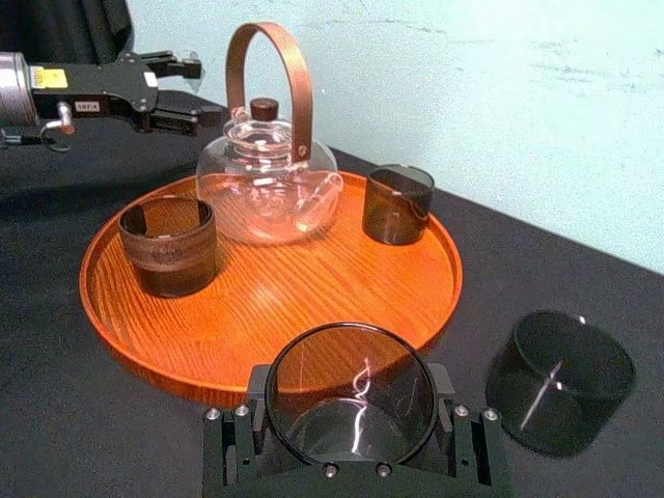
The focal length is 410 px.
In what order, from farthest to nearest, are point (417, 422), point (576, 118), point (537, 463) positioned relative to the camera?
point (576, 118) > point (537, 463) > point (417, 422)

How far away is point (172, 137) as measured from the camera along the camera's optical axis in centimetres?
62.0

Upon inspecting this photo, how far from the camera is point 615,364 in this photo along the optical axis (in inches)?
9.39

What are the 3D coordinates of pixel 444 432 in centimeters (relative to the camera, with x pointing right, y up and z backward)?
(4.1, -6.6, -15.2)

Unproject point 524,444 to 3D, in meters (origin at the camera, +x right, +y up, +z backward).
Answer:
(0.115, -0.114, -0.245)

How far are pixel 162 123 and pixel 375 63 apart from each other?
30.3 centimetres

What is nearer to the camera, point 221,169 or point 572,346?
point 572,346

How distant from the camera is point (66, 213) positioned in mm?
429

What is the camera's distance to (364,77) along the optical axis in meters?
0.557

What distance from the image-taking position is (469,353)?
30.5 cm

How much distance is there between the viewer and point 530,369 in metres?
0.225

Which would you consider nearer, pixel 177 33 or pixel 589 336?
pixel 589 336

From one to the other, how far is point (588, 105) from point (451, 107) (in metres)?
0.147

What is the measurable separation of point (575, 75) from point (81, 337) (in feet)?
1.618

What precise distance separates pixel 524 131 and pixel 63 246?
48.7 cm

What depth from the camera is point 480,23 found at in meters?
0.435

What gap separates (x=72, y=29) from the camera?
0.830 m

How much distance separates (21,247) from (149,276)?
0.167 meters

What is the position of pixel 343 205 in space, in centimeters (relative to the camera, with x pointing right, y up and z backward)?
(1.1, 5.7, -47.1)

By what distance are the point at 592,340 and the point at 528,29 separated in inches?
12.69

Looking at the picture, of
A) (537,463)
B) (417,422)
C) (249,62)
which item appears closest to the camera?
(417,422)

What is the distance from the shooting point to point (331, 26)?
1.836 feet

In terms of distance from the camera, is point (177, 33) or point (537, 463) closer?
point (537, 463)
